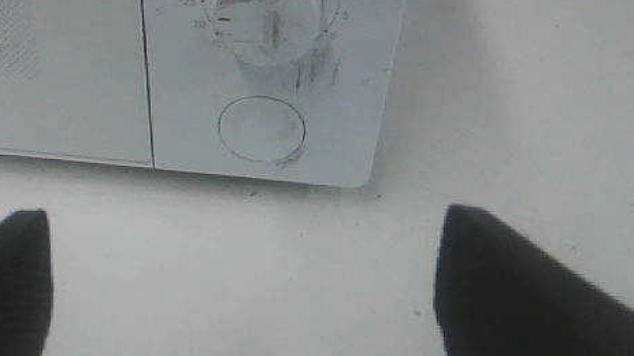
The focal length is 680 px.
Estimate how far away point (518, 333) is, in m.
0.092
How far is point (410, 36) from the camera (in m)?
0.419
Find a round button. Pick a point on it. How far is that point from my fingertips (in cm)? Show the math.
Where the fingertips would meet: at (244, 257), depth ≈ 12.0 cm
Round button: at (260, 126), depth ≈ 27.6 cm
Ahead = object depth - fingertip depth = 27.6 - 12.0 = 15.6 cm
Right of the fingertips ≈ 0.7 cm
Down from the fingertips ≈ -1.2 cm
Distance = √(ahead² + right² + down²) = √(15.6² + 0.7² + (-1.2)²) = 15.7 cm
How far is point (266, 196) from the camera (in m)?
0.311
